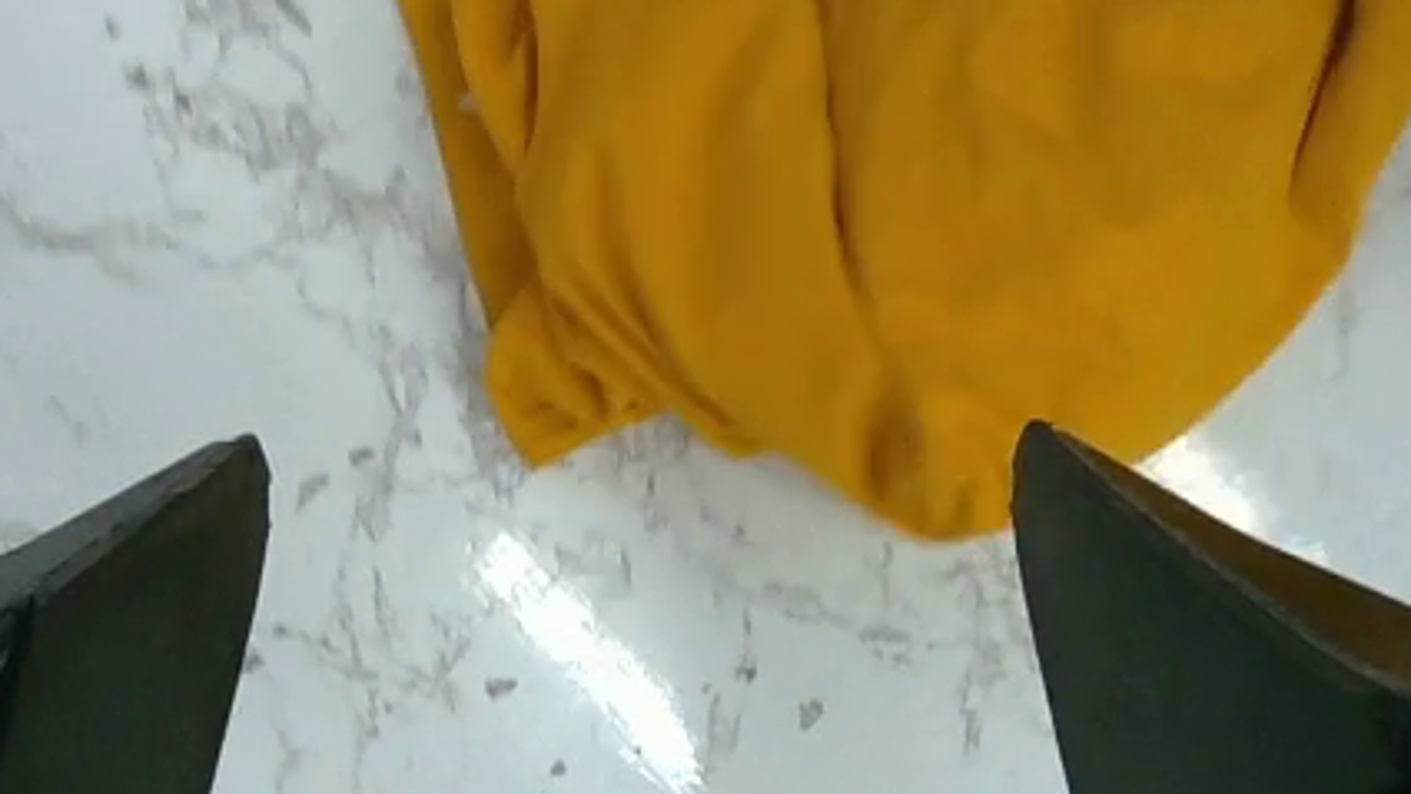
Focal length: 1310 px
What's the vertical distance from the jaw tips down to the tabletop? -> 290 millimeters
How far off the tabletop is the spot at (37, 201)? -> 0 millimeters
